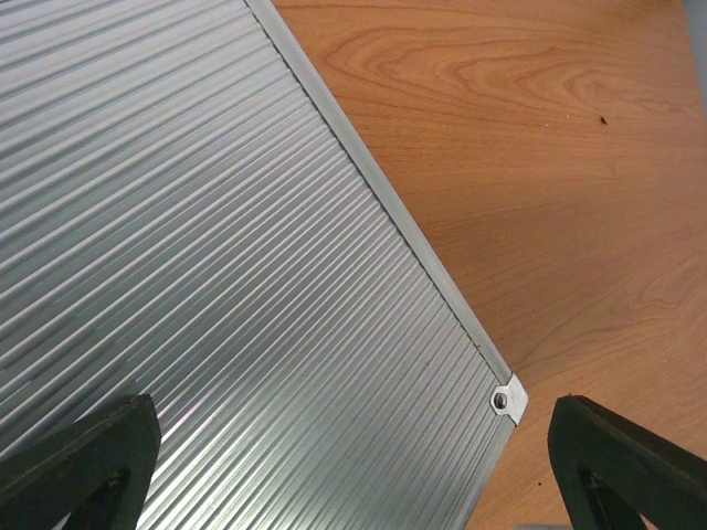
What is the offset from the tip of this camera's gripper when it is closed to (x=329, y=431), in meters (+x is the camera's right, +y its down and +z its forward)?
(-0.006, 0.011, 0.025)

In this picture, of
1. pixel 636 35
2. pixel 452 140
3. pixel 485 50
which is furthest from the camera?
pixel 636 35

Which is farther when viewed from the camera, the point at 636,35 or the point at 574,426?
the point at 636,35

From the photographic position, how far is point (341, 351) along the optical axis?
0.127 meters

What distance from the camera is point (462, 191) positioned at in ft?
0.852

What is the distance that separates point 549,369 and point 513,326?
4.8 cm

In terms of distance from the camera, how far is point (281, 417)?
0.114 meters

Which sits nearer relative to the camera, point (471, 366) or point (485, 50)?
point (471, 366)

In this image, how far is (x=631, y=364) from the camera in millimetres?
360

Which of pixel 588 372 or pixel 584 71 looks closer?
pixel 588 372

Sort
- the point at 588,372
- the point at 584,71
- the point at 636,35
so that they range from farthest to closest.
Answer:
the point at 636,35
the point at 584,71
the point at 588,372

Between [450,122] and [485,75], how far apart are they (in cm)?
5.7

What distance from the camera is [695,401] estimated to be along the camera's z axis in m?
0.431

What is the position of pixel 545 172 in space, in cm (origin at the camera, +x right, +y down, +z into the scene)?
(14.5, -7.0, 31.8)

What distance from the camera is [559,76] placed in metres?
0.348

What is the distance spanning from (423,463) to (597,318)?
0.863 ft

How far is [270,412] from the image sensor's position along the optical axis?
0.112 meters

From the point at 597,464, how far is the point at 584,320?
28.0 centimetres

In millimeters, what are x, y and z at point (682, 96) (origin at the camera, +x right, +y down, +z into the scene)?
(402, -206, 516)

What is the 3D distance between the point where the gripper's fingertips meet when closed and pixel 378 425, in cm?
3.8

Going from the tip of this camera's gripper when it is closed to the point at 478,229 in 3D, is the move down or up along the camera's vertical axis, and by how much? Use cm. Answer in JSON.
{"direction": "up", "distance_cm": 5.8}

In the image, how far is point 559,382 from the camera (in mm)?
294

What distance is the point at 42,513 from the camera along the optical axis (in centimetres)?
6.2

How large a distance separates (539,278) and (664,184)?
0.899ft

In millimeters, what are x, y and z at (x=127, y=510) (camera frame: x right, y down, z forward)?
(-43, 48, 83)

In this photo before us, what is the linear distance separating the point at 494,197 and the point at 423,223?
7.0cm

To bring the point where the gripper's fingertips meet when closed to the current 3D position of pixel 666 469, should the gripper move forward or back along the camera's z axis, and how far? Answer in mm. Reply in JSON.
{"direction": "back", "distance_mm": 33}
